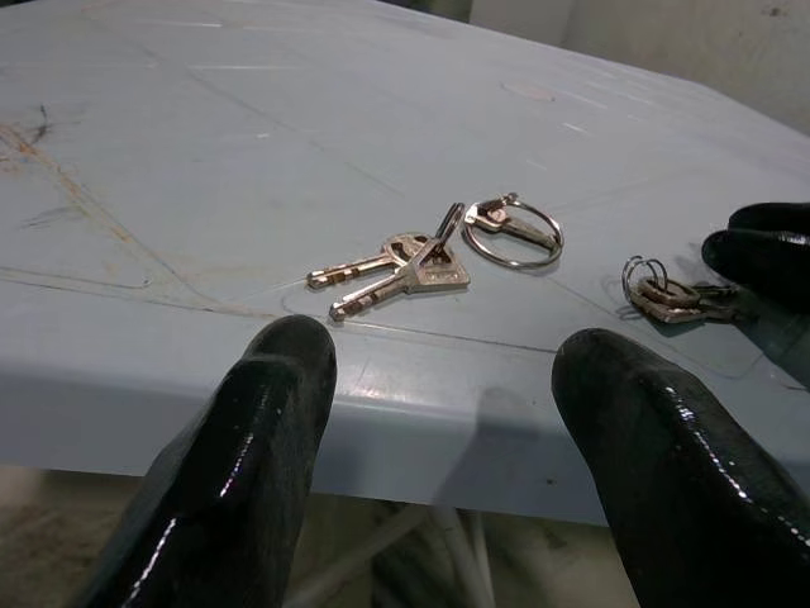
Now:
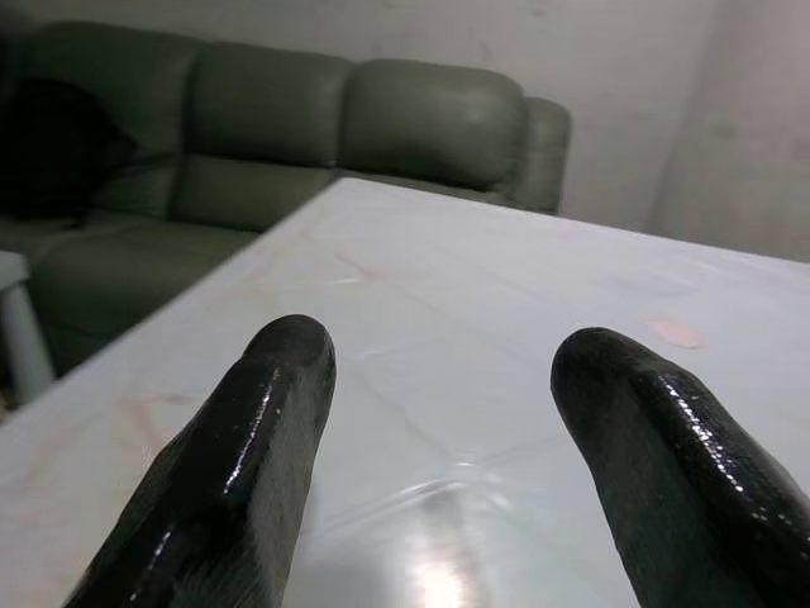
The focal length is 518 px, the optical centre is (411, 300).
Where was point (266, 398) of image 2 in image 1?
on the gripper
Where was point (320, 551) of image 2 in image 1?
[106, 141]
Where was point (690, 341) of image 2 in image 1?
[533, 91]
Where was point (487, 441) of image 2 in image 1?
[306, 111]
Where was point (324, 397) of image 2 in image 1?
on the gripper
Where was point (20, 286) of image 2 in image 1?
out of view
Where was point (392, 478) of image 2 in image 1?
[198, 116]
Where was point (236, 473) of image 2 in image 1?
on the gripper
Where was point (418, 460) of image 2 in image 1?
[228, 111]
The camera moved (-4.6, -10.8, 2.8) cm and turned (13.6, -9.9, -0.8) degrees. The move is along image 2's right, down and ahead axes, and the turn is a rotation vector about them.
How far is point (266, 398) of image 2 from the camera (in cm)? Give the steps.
In image 1: it moves with the camera, so can't triangulate
Estimated depth ≈ 6.9 cm
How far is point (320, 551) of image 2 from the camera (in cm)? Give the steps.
In image 1: (106, 141)
Lens distortion: small
Without the rotation = (106, 141) rotated by (-13.6, 9.9, 0.8) degrees = (227, 273)
Parallax in y = 273 - 551 = -278 px
Pixels from centre = 273 - 300 = -27 px
Depth = (focal length * move down - pixels from centre * move ahead) / parallax = (518 * (-10.8) - (-27) * 2.8) / (-278) = (-5594.4 - (-75.6)) / (-278) = -5518.8 / (-278) = 19.9 cm
